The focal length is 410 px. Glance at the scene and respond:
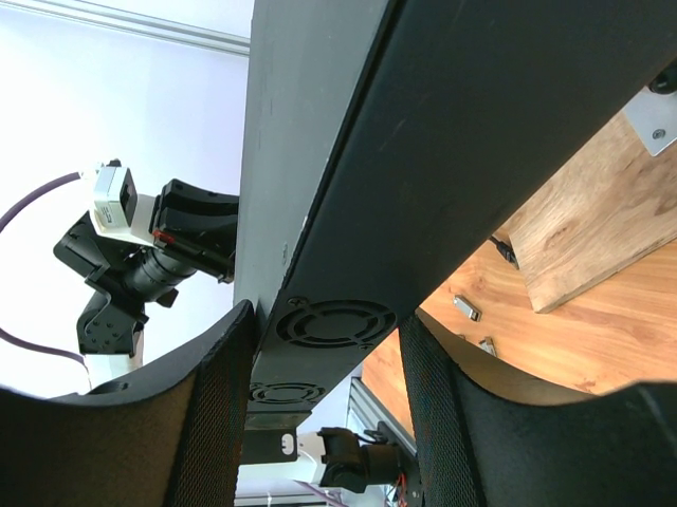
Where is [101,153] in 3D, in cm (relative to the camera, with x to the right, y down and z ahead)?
(-48.2, -20.3, 84.0)

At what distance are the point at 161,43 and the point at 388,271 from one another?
3.138 feet

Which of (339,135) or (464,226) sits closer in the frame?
(339,135)

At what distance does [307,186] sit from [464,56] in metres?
0.038

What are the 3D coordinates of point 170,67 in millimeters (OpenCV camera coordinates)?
(-347, -394, 864)

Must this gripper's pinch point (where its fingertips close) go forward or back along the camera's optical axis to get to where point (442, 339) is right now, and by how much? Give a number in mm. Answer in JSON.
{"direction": "back", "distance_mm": 48}

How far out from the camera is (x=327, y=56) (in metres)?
0.076

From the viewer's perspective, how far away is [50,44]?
0.808 m

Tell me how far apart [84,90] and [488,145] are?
3.212 ft

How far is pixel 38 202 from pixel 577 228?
0.928m

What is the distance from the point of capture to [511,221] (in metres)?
0.473

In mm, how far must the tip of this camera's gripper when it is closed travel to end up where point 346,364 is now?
28

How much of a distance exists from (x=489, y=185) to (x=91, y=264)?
46.1 cm

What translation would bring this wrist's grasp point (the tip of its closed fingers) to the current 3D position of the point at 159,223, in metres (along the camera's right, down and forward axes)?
(-0.159, -0.046, 0.226)

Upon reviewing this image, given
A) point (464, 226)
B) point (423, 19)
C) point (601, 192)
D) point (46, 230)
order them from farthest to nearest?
1. point (46, 230)
2. point (601, 192)
3. point (464, 226)
4. point (423, 19)

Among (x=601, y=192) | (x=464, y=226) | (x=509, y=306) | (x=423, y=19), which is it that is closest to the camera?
(x=423, y=19)

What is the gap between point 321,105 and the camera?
0.077 m

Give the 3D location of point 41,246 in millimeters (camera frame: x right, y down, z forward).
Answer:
(-587, -10, 814)

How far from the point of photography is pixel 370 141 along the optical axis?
0.216ft

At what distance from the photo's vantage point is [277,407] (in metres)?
0.206

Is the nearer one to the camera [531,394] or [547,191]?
[531,394]

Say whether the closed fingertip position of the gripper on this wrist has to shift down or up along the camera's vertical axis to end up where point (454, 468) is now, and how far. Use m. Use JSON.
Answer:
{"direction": "down", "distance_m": 0.024}

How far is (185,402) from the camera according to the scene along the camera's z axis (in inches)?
2.89

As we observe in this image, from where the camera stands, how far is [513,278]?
476 mm

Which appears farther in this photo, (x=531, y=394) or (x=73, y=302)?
(x=73, y=302)

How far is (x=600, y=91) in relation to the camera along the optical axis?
6.2 cm

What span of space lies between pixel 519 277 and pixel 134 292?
43.5cm
